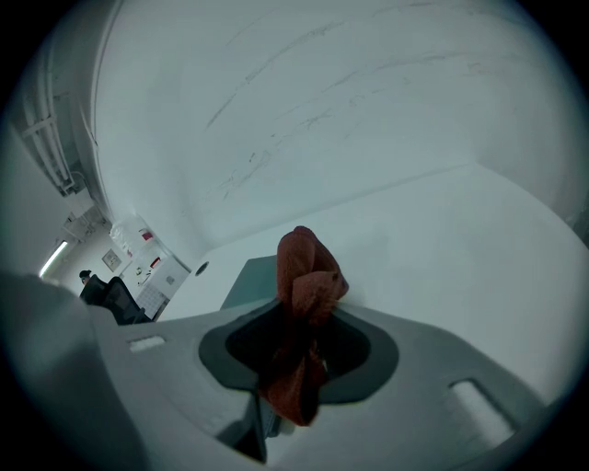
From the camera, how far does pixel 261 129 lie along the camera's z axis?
9.65 inches

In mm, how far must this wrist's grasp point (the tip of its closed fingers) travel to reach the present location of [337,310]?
43

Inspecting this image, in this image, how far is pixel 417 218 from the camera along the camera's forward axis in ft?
0.508

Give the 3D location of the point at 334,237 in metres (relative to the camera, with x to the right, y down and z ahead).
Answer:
(0.065, 0.009, 0.222)

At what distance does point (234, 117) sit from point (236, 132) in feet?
0.117

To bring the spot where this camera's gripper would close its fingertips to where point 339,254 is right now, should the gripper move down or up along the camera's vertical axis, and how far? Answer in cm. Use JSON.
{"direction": "up", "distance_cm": 2.2}

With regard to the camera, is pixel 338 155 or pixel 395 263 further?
pixel 338 155

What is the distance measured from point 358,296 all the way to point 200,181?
49.5 centimetres

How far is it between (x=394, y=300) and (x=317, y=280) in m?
0.085

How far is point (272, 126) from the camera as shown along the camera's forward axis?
0.237m

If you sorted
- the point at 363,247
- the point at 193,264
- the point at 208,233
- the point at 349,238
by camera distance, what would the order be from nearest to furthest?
the point at 363,247 → the point at 349,238 → the point at 208,233 → the point at 193,264

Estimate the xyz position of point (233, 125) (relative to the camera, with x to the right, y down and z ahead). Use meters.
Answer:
(-0.137, -0.238, 0.251)

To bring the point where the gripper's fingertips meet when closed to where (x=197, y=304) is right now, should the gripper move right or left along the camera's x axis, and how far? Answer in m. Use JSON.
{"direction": "left", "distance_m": 0.232}

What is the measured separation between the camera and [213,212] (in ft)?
1.446

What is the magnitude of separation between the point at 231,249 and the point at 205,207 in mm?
181

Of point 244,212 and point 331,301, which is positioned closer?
point 331,301

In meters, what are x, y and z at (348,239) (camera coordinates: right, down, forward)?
(0.080, 0.011, 0.202)

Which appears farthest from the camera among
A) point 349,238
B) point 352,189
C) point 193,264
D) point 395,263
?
point 193,264

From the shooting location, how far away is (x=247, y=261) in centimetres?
27.5

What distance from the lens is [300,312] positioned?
8.8cm

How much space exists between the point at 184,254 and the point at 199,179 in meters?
0.703

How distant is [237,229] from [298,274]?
393mm

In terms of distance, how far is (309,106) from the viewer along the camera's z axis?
198 mm

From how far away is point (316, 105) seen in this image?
19.5 centimetres

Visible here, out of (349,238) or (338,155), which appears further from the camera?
(338,155)

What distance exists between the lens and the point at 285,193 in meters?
0.321

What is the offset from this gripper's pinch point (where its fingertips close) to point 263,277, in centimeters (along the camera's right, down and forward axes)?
(-4.3, 1.9, 10.7)
